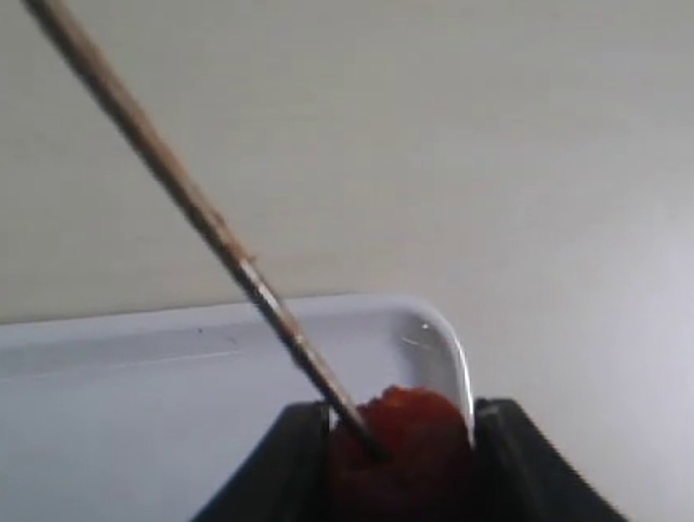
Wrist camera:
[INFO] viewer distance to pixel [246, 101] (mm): 290
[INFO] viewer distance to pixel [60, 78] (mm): 266
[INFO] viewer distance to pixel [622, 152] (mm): 360
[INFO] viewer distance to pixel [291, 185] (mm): 292
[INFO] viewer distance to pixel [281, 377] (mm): 276
